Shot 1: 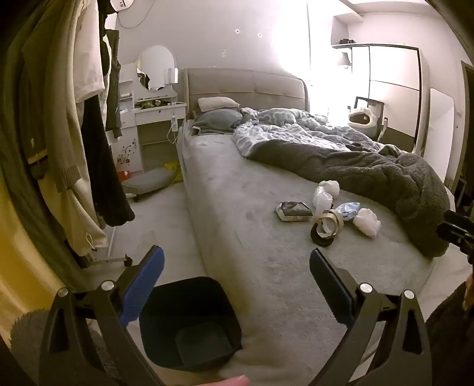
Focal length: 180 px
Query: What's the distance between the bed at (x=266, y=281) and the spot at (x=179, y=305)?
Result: 12.5 in
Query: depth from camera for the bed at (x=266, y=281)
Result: 10.3 in
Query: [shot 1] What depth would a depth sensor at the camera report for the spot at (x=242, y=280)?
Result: 11.5 in
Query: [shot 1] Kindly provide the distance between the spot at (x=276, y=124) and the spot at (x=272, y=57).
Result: 42.4 in
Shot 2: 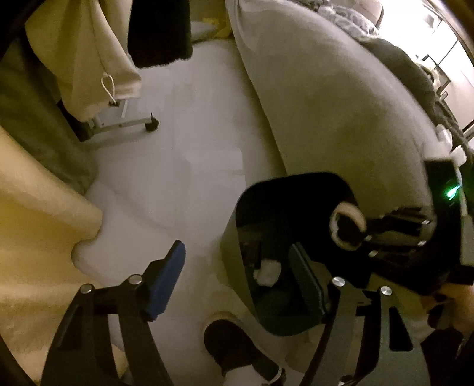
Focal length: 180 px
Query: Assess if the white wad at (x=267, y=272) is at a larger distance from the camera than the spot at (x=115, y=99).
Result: Yes
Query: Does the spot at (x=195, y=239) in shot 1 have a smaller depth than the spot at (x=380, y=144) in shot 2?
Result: No
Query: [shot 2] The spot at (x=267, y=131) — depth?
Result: 24.8 in
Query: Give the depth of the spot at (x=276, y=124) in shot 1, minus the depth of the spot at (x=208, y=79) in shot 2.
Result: 33.1 in
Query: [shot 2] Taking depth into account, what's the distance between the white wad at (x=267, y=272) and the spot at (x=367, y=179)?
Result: 12.8 in
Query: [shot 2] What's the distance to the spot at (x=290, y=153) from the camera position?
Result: 17.3 in
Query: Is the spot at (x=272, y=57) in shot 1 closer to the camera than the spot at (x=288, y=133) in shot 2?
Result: No
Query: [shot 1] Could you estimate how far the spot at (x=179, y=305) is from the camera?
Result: 16.9 in
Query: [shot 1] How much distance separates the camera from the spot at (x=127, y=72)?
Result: 50.0 in
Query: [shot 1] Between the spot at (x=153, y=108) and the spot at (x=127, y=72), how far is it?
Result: 23.6 in
